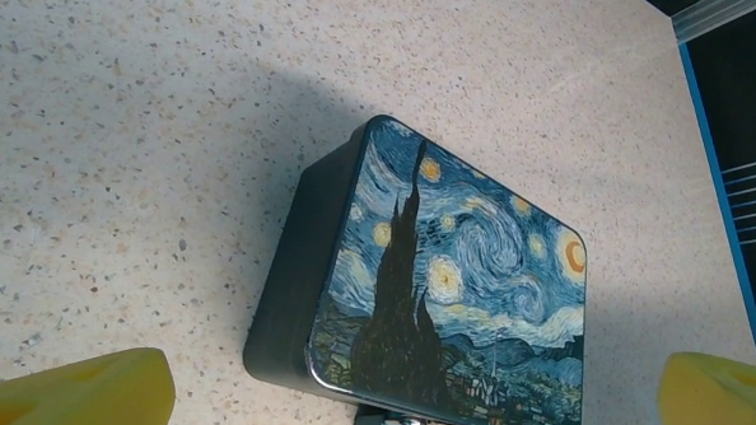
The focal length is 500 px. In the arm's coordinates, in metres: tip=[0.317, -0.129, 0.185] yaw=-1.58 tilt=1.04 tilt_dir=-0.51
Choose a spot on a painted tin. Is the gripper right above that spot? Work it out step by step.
Painted tin: at (446, 284)
Spot straight below the gripper: (167, 382)
Offset right in the image ≈ 0.099 m
Offset up in the image ≈ 0.046 m
Image right, in the arm's axes = (cos(yaw), sin(yaw)) = (cos(-1.58), sin(-1.58)) = (-0.009, -1.000)
Image up, in the arm's axes = (-sin(yaw), cos(yaw)) = (1.000, -0.009)
Move = offset right · image right + offset up · image up = 0.099 · (-0.009, -1.000) + 0.046 · (1.000, -0.009) = (0.045, -0.099) m
Target = tip + move = (0.317, -0.129) + (0.045, -0.099) = (0.362, -0.228) m
Distance to move = √(0.045² + (-0.099)²) = 0.109 m
Lined up (within 0.02 m)? 0.109 ≥ 0.02, so no
